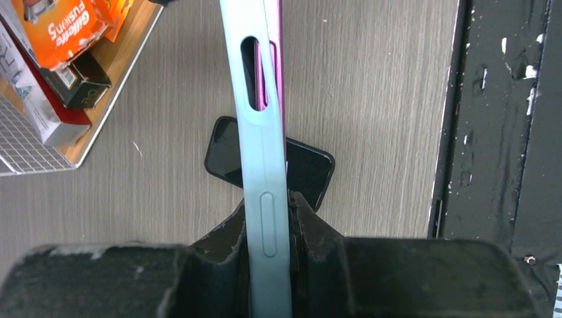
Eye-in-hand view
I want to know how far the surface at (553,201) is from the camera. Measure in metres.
Around 0.261 metres
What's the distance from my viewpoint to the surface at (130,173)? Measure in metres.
Around 0.403 metres
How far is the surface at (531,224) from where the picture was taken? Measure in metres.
Around 0.268 metres
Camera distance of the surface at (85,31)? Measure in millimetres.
Around 306 millimetres
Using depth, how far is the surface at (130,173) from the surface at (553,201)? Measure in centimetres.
Around 48.5 centimetres
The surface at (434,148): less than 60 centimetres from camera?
Yes
